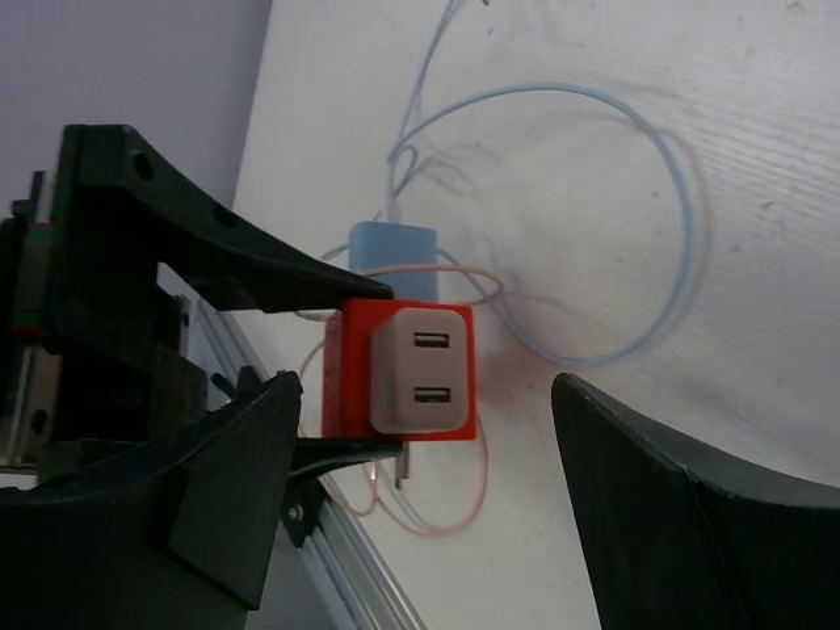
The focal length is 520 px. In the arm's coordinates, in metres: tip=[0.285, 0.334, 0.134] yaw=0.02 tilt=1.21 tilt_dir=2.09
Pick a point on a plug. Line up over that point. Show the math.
Plug: pixel (420, 374)
Going straight down, the gripper lands at: (642, 379)
Error right in the picture ≈ -0.016 m
Error up in the picture ≈ 0.002 m
Picture right, in the arm's axes = (cos(yaw), sin(yaw)) = (cos(0.02), sin(0.02)) = (1.000, 0.020)
Picture up, in the arm's axes = (-sin(yaw), cos(yaw)) = (-0.020, 1.000)
Move = error right × picture right + error up × picture up = -0.016 × (1.000, 0.020) + 0.002 × (-0.020, 1.000) = (-0.016, 0.002) m
Goal = tip + move = (0.285, 0.334) + (-0.016, 0.002) = (0.269, 0.336) m
Length of the move = √((-0.016)² + 0.002²) = 0.016 m
Lined up already (within 0.02 m)? 0.016 < 0.02, so yes
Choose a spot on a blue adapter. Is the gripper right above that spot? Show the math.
Blue adapter: pixel (394, 256)
Going straight down, the gripper lands at: (642, 379)
Error right in the picture ≈ -0.079 m
Error up in the picture ≈ 0.057 m
Picture right, in the arm's axes = (cos(yaw), sin(yaw)) = (cos(0.02), sin(0.02)) = (1.000, 0.020)
Picture up, in the arm's axes = (-sin(yaw), cos(yaw)) = (-0.020, 1.000)
Move = error right × picture right + error up × picture up = -0.079 × (1.000, 0.020) + 0.057 × (-0.020, 1.000) = (-0.080, 0.055) m
Goal = tip + move = (0.285, 0.334) + (-0.080, 0.055) = (0.205, 0.389) m
Length of the move = √((-0.080)² + 0.055²) = 0.097 m
Lined up (within 0.02 m)? 0.097 ≥ 0.02, so no
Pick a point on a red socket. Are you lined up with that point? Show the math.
Red socket: pixel (344, 381)
Going straight down, the gripper lands at: (642, 379)
Error right in the picture ≈ -0.061 m
Error up in the picture ≈ -0.001 m
Picture right, in the arm's axes = (cos(yaw), sin(yaw)) = (cos(0.02), sin(0.02)) = (1.000, 0.020)
Picture up, in the arm's axes = (-sin(yaw), cos(yaw)) = (-0.020, 1.000)
Move = error right × picture right + error up × picture up = -0.061 × (1.000, 0.020) + (-0.001) × (-0.020, 1.000) = (-0.061, -0.002) m
Goal = tip + move = (0.285, 0.334) + (-0.061, -0.002) = (0.224, 0.332) m
Length of the move = √((-0.061)² + (-0.002)²) = 0.061 m
Lined up (within 0.02 m)? 0.061 ≥ 0.02, so no
